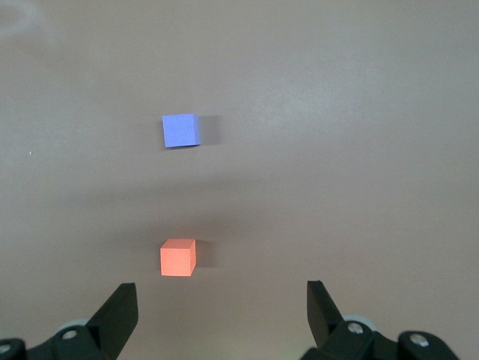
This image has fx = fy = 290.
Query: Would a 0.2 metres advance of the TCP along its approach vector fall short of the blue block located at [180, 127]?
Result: yes
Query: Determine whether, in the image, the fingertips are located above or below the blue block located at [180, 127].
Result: The fingertips appear below the blue block located at [180, 127] in the image.
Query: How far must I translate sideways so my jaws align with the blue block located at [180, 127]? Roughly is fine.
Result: 10 centimetres left, more or less.
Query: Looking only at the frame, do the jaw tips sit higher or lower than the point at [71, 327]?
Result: The jaw tips are higher in the frame.
